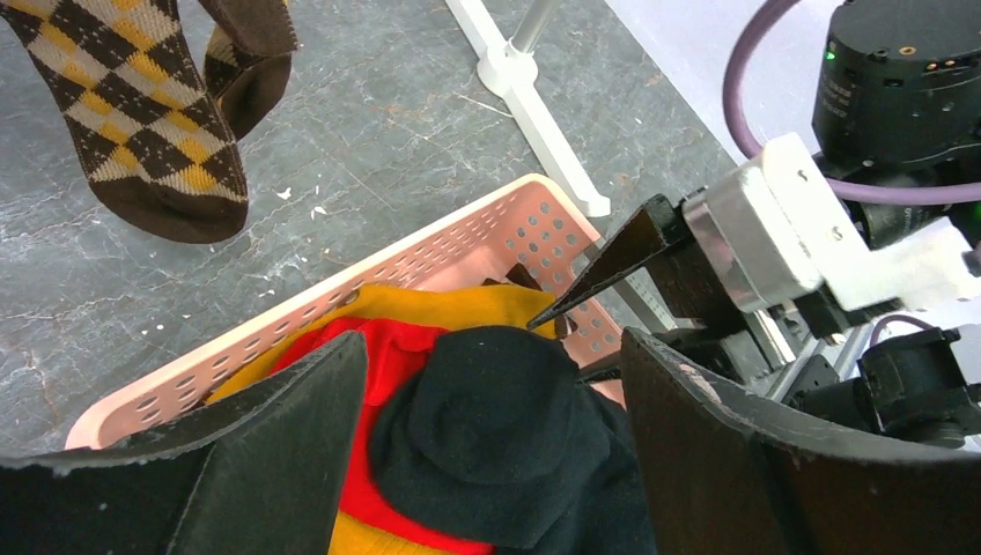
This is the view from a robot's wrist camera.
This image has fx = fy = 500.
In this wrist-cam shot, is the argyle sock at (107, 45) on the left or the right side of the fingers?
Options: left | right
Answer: left
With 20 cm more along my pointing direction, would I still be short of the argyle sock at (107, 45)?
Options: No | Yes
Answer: No
